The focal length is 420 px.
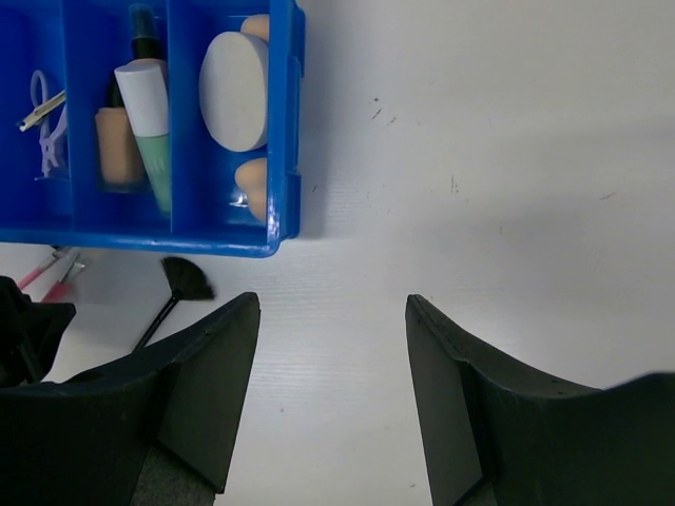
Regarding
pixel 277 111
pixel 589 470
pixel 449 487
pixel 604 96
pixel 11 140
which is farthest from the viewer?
pixel 11 140

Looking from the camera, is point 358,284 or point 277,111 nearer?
point 277,111

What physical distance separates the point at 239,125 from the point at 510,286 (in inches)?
10.07

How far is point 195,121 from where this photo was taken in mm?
333

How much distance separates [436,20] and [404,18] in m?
0.03

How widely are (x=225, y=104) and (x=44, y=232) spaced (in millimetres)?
164

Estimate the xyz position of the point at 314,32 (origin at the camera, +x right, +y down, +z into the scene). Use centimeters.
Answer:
(-2.6, -17.8, 33.6)

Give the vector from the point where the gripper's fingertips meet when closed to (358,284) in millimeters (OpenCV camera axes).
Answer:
(16, 11, 215)

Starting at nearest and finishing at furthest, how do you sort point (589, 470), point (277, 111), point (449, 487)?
1. point (589, 470)
2. point (449, 487)
3. point (277, 111)

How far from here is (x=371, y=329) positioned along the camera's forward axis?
1.209 feet

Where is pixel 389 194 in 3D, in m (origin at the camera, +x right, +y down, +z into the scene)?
(0.036, -0.047, 0.349)

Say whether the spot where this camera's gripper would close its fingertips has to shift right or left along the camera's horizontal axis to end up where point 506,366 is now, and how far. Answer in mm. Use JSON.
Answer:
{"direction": "right", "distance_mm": 38}

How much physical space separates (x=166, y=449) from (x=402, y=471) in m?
0.36

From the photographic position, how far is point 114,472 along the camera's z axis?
6.2cm

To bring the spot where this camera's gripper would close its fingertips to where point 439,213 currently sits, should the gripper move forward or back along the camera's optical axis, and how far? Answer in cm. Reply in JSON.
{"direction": "forward", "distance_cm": 19.7}

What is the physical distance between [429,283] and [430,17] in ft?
0.70

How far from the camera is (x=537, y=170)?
332 mm

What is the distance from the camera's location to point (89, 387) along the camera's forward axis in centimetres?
6.4

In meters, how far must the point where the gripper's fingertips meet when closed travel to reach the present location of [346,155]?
0.22

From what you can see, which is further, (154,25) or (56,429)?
(154,25)

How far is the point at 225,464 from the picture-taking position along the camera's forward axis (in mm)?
110

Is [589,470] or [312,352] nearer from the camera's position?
[589,470]

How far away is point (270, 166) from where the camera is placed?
0.28 metres

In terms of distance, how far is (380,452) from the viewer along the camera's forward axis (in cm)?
38.6

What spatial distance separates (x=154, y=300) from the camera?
0.39 meters

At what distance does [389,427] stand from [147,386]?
13.77 inches

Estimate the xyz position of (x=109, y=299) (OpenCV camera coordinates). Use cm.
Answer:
(-22.9, 4.8, 39.5)
